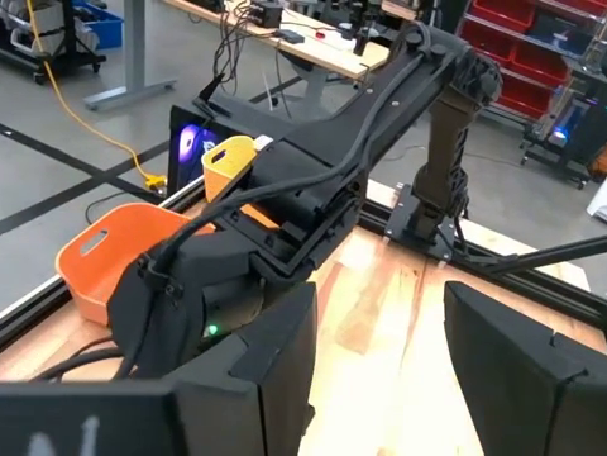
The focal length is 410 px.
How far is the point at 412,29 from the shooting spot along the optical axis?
35.0 cm

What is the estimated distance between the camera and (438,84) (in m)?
0.33

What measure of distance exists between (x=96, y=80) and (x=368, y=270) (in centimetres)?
281.3

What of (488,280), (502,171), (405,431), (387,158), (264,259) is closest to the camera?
(264,259)

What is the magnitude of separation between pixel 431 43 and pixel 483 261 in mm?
462

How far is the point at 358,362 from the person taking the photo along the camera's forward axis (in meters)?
0.51

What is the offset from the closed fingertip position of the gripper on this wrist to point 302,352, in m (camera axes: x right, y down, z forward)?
(-0.022, 0.006, -0.023)

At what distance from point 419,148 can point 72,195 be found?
2473 millimetres

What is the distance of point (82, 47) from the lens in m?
2.76

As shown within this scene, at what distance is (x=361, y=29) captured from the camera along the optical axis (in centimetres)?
218.7

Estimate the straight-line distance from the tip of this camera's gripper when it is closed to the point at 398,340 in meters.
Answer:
0.47

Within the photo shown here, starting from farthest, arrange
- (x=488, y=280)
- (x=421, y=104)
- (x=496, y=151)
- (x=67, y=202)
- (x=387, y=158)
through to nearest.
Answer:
(x=496, y=151), (x=387, y=158), (x=67, y=202), (x=488, y=280), (x=421, y=104)

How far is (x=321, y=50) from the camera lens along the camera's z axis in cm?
188.4

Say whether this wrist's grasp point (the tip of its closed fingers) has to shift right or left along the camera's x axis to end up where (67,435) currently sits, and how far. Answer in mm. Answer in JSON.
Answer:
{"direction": "left", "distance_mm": 41}

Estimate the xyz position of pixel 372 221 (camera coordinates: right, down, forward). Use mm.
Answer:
(127, -12, 741)

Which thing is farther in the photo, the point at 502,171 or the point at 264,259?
the point at 502,171

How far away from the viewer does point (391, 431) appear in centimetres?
44.2

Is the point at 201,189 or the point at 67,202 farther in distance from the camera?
the point at 67,202

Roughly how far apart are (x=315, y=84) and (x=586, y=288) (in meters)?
1.89

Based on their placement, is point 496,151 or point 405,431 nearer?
point 405,431

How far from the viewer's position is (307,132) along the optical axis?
0.941ft

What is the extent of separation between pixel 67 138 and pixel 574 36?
13.142ft

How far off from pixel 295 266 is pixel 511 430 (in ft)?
0.61

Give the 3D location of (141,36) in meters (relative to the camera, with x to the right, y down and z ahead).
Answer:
(-0.992, -1.180, 2.632)

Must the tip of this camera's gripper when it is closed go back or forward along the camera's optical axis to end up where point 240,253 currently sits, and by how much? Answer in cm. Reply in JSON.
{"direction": "forward", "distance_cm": 13.4}

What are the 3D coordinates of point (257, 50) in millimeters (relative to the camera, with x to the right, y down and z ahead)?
(-412, -1624, 3810)

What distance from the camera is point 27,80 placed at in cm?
260.4
